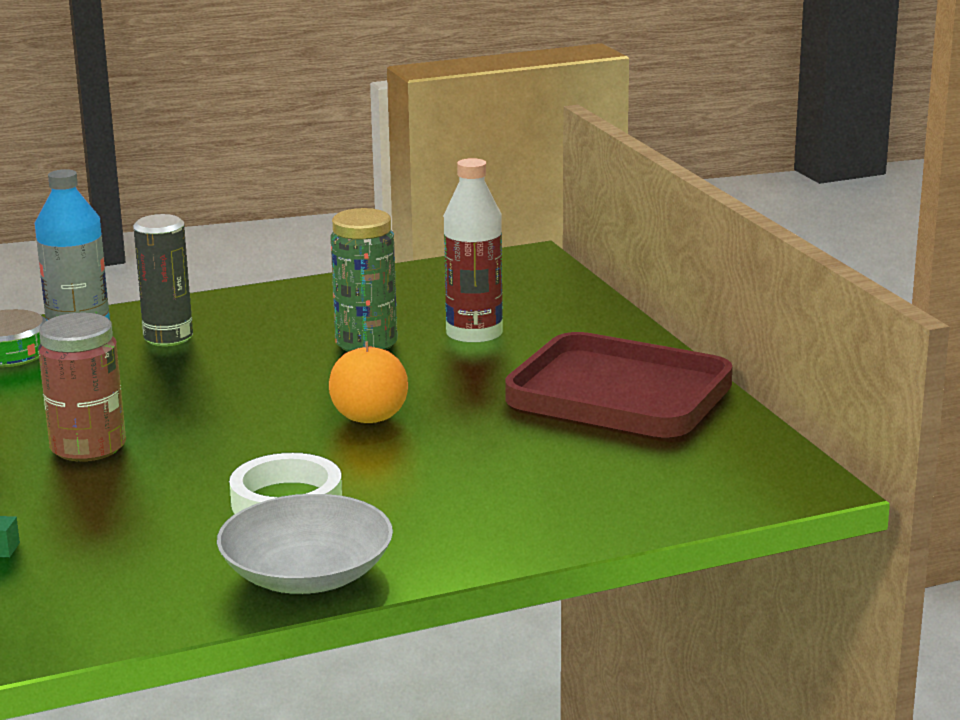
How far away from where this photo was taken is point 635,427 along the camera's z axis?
1767mm

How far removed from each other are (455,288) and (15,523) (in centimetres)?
58.0

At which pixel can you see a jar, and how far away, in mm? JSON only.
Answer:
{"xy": [81, 386], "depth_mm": 1692}

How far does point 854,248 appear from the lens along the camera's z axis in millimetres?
4538

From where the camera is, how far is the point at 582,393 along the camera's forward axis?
1.847m

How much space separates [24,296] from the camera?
14.149 ft

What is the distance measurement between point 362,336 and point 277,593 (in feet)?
1.610

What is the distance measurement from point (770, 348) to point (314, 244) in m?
2.884

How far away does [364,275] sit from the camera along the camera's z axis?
1.913 m

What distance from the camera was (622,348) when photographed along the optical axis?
1.926m

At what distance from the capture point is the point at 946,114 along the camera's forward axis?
2698mm

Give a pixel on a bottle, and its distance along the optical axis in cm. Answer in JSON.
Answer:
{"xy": [70, 251], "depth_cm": 197.1}

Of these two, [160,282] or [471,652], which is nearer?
[160,282]

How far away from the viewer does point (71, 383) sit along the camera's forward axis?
1.690 m

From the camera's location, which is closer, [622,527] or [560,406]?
[622,527]

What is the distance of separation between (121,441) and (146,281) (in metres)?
0.265

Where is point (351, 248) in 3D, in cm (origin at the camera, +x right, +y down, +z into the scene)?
(-13.2, -11.5, 190.2)

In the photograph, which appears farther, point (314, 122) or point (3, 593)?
point (314, 122)

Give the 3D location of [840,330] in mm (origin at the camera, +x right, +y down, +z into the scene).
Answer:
(332, -27, 1703)
